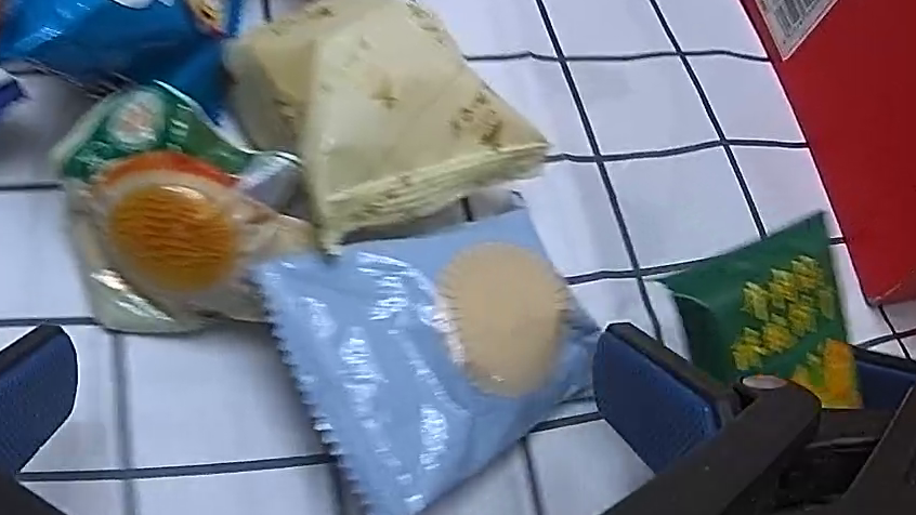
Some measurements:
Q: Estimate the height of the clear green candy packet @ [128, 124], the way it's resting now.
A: It stands 4.0 cm high.
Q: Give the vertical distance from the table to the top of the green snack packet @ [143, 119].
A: Its top is 4.0 cm up.
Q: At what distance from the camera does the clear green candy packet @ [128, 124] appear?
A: 18.2 cm from the camera.
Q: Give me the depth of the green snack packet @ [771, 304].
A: I'd say 15.1 cm.
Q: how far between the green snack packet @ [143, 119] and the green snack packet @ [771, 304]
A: My estimate is 14.4 cm.
